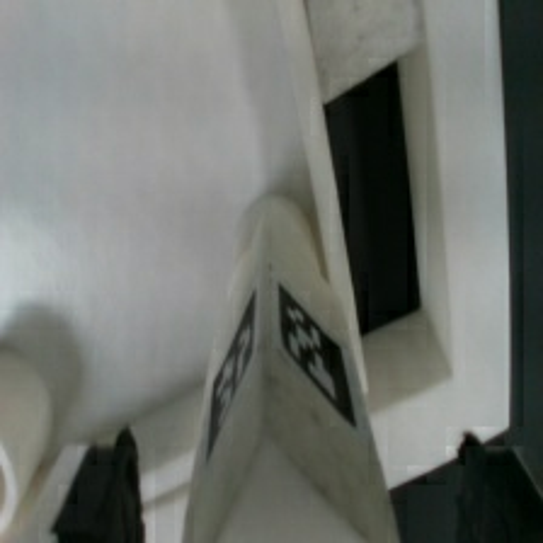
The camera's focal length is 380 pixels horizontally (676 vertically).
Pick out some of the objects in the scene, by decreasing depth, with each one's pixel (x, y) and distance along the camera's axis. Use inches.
white plastic tube: [25, 403]; 5.9 in
white post with markers: [284, 374]; 3.0 in

